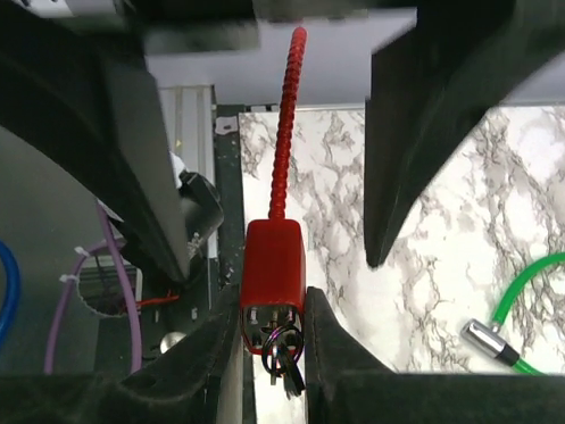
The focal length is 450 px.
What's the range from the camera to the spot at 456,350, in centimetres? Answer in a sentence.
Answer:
The spot at 456,350 is at a depth of 45.5 cm.
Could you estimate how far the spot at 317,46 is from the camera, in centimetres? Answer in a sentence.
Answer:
The spot at 317,46 sits 61.4 cm from the camera.
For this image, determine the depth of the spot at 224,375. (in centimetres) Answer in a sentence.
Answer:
The spot at 224,375 has a depth from the camera of 7.8 cm.
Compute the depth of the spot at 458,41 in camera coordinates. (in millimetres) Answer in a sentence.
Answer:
The spot at 458,41 appears at a camera distance of 89 mm.
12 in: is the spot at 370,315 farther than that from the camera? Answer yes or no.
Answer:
yes
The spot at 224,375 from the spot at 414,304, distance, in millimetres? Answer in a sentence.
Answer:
The estimated distance from the spot at 414,304 to the spot at 224,375 is 440 mm.
